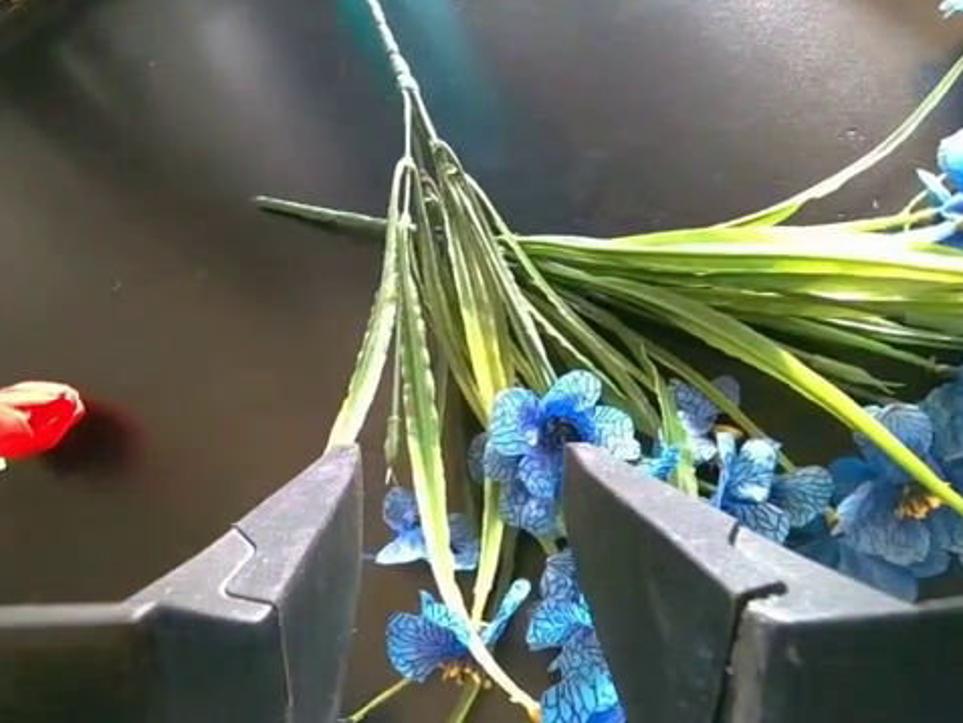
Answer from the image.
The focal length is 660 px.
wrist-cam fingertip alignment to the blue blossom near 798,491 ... Right by 8.4 centimetres / down by 3.2 centimetres
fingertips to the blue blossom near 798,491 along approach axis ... 4.4 centimetres
